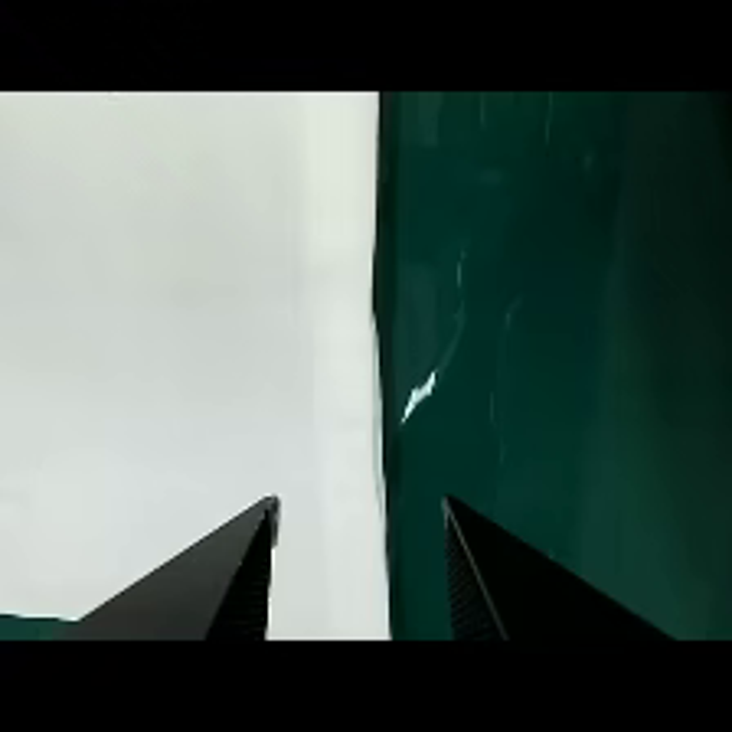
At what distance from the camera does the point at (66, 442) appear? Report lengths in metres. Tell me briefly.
It's roughly 0.297 m from the lens.

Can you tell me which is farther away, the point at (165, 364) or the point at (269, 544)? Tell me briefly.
That's the point at (165, 364).

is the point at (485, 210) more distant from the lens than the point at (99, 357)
No

